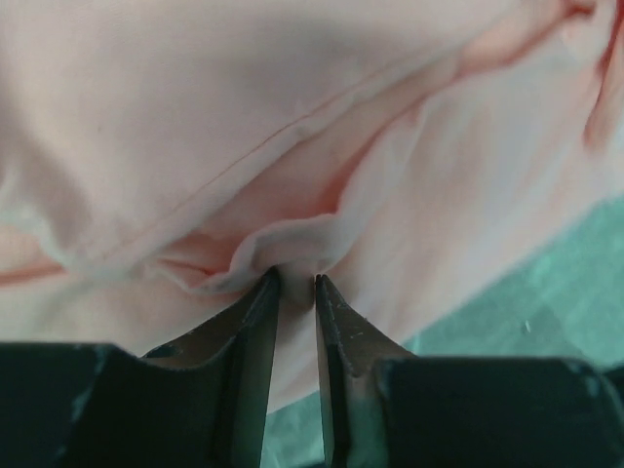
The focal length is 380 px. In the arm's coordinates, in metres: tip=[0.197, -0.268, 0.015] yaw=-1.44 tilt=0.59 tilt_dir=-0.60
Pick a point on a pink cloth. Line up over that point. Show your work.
Pink cloth: at (393, 146)
Spot straight below the gripper: (291, 276)
Offset right in the picture ~ 0.044 m
Offset up in the picture ~ 0.048 m
Picture right, in the arm's axes = (cos(yaw), sin(yaw)) = (cos(-1.44), sin(-1.44)) = (0.130, -0.991)
Picture up, in the arm's axes = (-sin(yaw), cos(yaw)) = (0.991, 0.130)
Move = offset right * picture right + offset up * picture up = 0.044 * (0.130, -0.991) + 0.048 * (0.991, 0.130) = (0.053, -0.037) m
Goal = tip + move = (0.197, -0.268) + (0.053, -0.037) = (0.250, -0.305) m
Length of the move = sqrt(0.053**2 + (-0.037)**2) = 0.065 m
Lined up already (within 0.02 m)? 0.065 >= 0.02, so no
